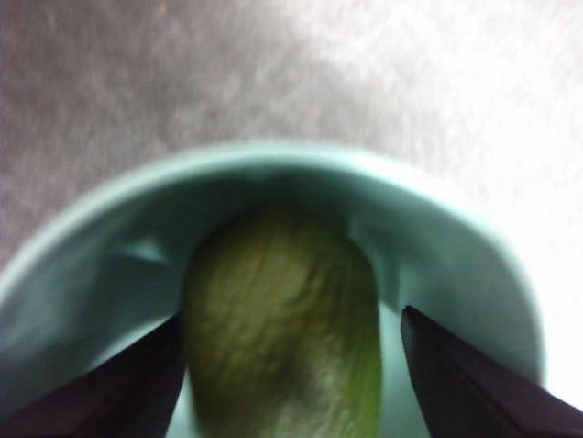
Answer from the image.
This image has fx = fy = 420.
Operator: how far is point 181,364 from the avocado located at 282,320 in real life
Robot: 41 mm
Operator: Based on this photo, what's the distance between point 489,114 and point 464,297?
Robot: 60 mm
Operator: How much farther than the avocado located at 282,320 is point 464,297 from the camera?
Robot: 48 mm
Operator: Which is further off, point 489,114 or point 181,364?
Robot: point 489,114
